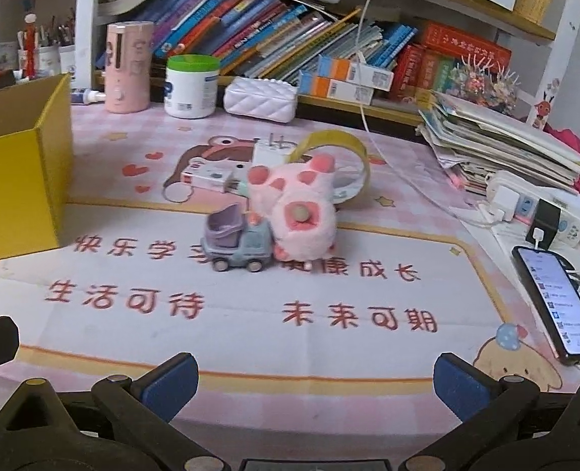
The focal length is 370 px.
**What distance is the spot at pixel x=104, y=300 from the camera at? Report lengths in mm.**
roughly 270 mm

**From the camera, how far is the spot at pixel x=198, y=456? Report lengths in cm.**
roughly 5.7 cm

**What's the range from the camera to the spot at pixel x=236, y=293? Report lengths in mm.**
roughly 300 mm

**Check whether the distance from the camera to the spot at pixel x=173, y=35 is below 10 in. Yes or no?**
no

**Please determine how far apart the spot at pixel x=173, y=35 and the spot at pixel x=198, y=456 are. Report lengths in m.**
roughly 0.799 m

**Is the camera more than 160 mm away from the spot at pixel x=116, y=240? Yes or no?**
yes

